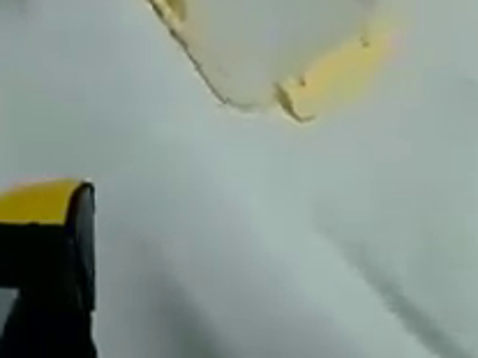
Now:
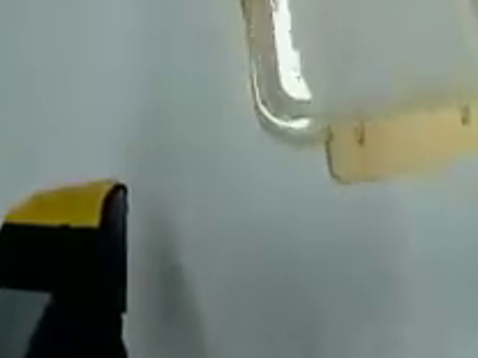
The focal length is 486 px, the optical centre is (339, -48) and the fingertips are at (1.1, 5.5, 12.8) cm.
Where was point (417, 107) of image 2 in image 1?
[328, 48]
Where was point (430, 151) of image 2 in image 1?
[351, 72]
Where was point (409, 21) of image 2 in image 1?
[296, 0]
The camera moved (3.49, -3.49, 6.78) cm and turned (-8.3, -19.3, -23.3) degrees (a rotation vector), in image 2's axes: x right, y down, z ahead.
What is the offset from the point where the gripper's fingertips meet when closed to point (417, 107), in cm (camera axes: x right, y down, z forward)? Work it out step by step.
Same point in image 1: (328, 48)
Lens distortion: small
Without the rotation = (328, 48) rotated by (8.3, 19.3, 23.3) degrees = (467, 1)
Shift in y = 1 − 107 = -106 px
Pixels from centre = 1 − (-48) = 49 px
Depth = (focal length × move down − pixels from centre × move ahead) / shift = (486 × (-3.49) − 49 × 6.78) / (-106) = (-1696.14 − 332.22) / (-106) = -2028.36 / (-106) = 19.1 cm
Right of the camera ≈ 3.2 cm
Down from the camera ≈ 6.4 cm
From the fingertips = (right, down, depth) − fingertips = (3.2, 6.4, 19.1) − (1.1, 5.5, 12.8) = (2.1, 0.9, 6.3) cm
If I closed now, would that point be between the fingertips? no
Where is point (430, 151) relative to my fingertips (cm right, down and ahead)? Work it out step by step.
Same point in image 1: (351, 72)
Lens distortion: too large to triangulate
Estimated depth ≈ 17.7 cm
Right of the camera ≈ 3.6 cm
Down from the camera ≈ 7.8 cm
From the fingertips = (right, down, depth) − fingertips = (3.6, 7.8, 17.7) − (1.1, 5.5, 12.8) = (2.5, 2.3, 4.9) cm
If I closed now, would that point be between the fingertips? no
